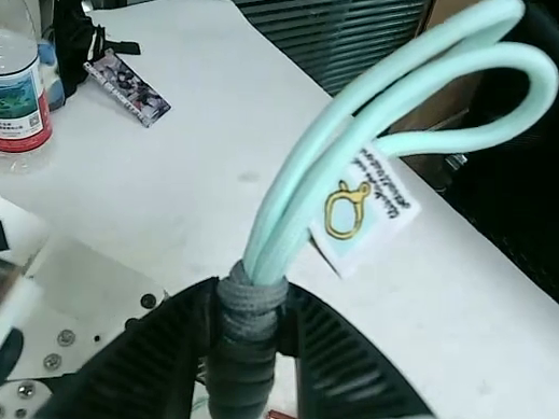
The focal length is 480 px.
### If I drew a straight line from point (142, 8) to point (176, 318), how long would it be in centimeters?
Approximately 69.9 cm

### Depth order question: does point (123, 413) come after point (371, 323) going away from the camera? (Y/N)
N

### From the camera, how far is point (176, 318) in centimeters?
Approximately 11.8 cm

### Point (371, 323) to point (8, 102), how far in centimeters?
Approximately 37.6 cm

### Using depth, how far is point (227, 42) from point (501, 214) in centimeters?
Approximately 47.3 cm

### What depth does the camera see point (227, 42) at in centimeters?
Approximately 70.7 cm

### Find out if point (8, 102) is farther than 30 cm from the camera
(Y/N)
Y

